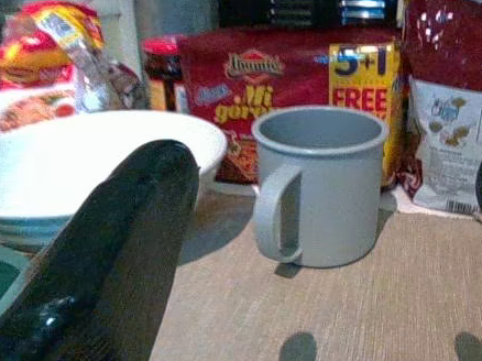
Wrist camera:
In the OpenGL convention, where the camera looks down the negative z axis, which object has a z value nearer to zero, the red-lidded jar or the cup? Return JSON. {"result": "the cup"}
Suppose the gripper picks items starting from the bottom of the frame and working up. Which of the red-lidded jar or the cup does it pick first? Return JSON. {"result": "the cup"}
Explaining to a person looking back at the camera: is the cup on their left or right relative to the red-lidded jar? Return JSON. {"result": "left"}
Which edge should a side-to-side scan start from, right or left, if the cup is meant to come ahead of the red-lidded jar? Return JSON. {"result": "right"}
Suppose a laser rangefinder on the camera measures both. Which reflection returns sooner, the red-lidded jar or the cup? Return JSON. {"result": "the cup"}
